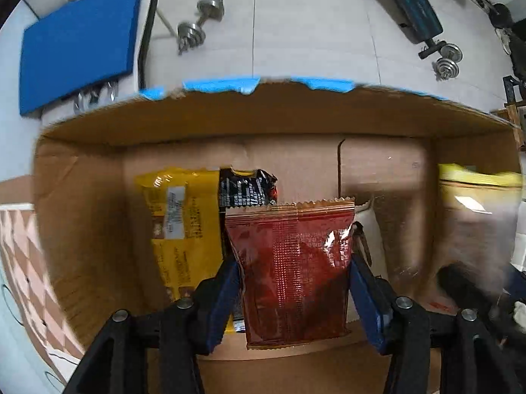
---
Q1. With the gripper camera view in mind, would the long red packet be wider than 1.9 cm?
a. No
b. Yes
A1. b

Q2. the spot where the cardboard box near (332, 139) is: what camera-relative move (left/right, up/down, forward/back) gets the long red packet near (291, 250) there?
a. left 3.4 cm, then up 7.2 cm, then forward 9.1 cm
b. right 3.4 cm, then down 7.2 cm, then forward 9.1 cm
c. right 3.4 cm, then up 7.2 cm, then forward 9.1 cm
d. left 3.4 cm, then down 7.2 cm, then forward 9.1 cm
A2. c

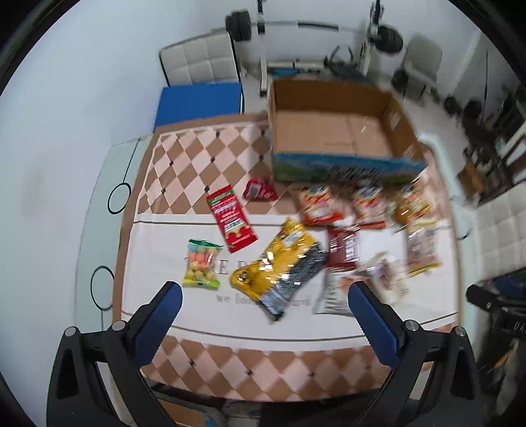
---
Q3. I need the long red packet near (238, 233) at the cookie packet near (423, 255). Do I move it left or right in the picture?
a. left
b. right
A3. b

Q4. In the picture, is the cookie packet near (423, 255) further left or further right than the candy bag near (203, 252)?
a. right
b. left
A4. a

